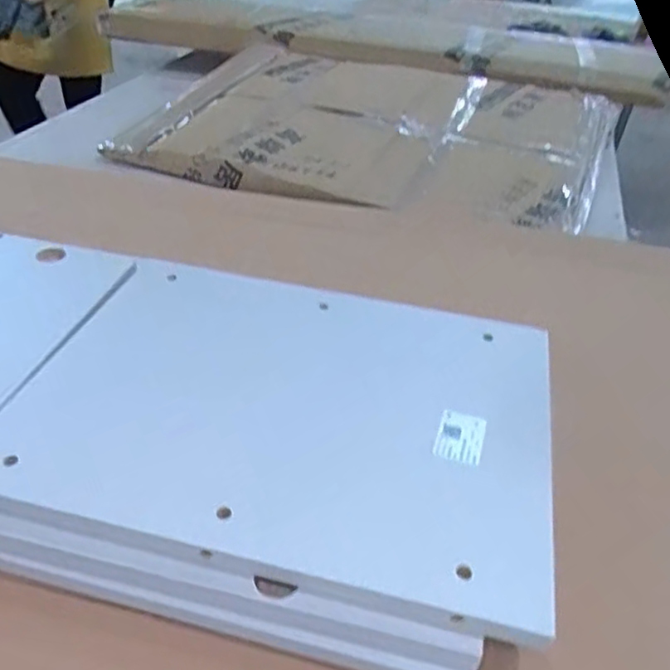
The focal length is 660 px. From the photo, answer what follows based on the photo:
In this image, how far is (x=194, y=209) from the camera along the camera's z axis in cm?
112.3

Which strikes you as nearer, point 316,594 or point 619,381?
point 316,594

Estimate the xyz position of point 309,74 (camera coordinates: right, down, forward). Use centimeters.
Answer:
(-5.9, -60.4, 152.9)

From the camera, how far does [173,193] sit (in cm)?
113.3

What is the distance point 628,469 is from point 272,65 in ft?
4.01

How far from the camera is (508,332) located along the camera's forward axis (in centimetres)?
70.8

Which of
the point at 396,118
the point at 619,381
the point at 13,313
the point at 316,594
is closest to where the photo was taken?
the point at 316,594

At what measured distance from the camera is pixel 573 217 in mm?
1083

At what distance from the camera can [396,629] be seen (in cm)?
46.2

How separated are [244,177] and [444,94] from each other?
0.47 m

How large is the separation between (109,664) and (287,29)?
1.55 meters

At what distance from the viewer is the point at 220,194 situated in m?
1.12

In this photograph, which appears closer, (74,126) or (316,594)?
(316,594)

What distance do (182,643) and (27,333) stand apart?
67.3 centimetres

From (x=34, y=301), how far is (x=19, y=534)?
1.765 feet

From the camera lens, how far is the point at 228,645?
1.583 feet

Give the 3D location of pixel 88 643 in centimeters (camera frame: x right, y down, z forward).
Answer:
(-18.3, 22.9, 49.0)

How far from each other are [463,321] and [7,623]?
0.50m

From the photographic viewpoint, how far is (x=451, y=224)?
101.1 centimetres

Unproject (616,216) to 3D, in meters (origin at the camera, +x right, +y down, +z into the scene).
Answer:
(0.497, -0.209, 1.167)

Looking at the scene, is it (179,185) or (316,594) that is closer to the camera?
(316,594)

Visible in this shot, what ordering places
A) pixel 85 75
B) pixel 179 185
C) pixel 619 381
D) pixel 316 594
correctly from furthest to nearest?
pixel 85 75 > pixel 179 185 > pixel 619 381 > pixel 316 594

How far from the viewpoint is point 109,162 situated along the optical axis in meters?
1.26
